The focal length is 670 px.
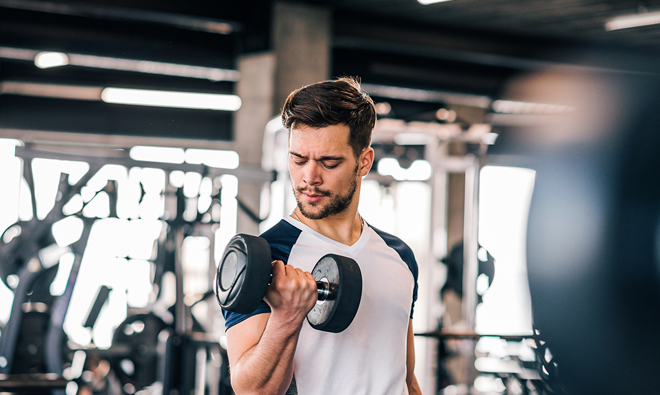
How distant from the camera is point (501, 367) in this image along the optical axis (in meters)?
8.12

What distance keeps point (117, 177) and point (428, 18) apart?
3.60 m

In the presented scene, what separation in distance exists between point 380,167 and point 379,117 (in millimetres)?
1028

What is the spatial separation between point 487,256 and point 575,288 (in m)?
4.83

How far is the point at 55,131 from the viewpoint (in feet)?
29.4

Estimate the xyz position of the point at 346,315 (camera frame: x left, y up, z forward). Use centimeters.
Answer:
(-3, -20, 112)

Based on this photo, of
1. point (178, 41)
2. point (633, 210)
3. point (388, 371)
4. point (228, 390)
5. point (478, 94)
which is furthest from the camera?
point (478, 94)

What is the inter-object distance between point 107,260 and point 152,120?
5.65m

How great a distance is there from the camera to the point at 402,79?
742cm

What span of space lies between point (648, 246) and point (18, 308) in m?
3.75

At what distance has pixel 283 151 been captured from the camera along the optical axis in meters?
4.26

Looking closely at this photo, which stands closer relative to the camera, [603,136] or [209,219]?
[603,136]

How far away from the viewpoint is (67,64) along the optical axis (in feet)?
27.8

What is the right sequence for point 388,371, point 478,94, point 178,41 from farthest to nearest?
point 478,94
point 178,41
point 388,371

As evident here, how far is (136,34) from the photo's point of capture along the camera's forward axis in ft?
20.7

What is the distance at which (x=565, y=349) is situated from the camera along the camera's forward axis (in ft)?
1.54

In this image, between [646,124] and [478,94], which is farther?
[478,94]

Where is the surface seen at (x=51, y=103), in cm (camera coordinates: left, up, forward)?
(373, 126, 900)

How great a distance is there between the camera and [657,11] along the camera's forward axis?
5.79m

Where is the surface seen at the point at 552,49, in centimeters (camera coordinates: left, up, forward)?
(-235, 156, 712)

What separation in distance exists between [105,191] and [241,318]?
2.97 m

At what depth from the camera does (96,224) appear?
3.91 meters

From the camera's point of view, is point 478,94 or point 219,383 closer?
point 219,383
